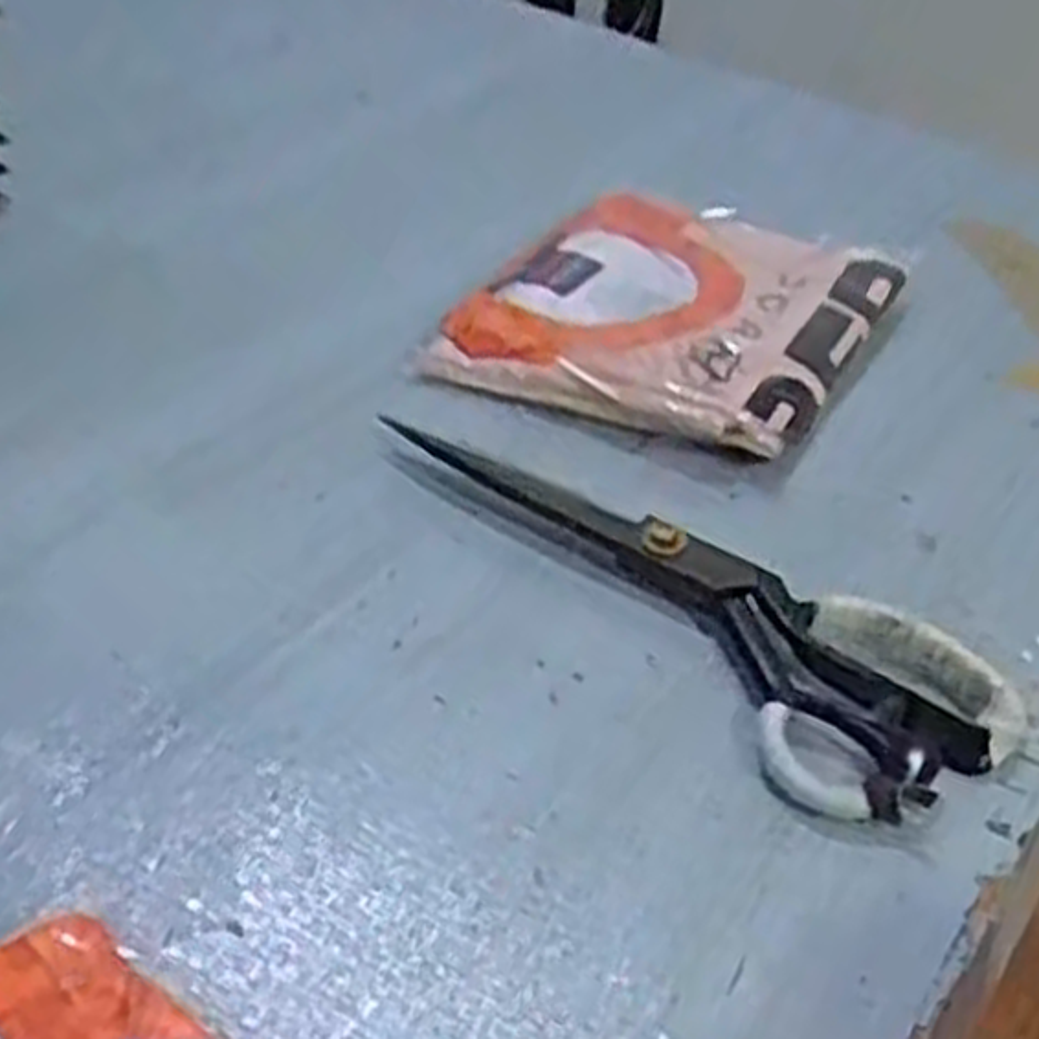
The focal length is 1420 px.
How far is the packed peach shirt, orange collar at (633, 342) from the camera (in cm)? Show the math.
Opposite edges: (448, 310), (828, 403)
True size across the line of sight ~ 20.7 cm
Apparent size = sqrt((828 - 448)**2 + (403 - 310)**2) = 391 px
Depth = focal length * true size / apparent size = 1420 * 20.7 / 391 = 75.2 cm
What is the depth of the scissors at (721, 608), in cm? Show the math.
Opposite edges: (385, 416), (929, 808)
True size across the line of sight ~ 26.8 cm
Apparent size = sqrt((929 - 385)**2 + (808 - 416)**2) = 671 px
Depth = focal length * true size / apparent size = 1420 * 26.8 / 671 = 56.7 cm
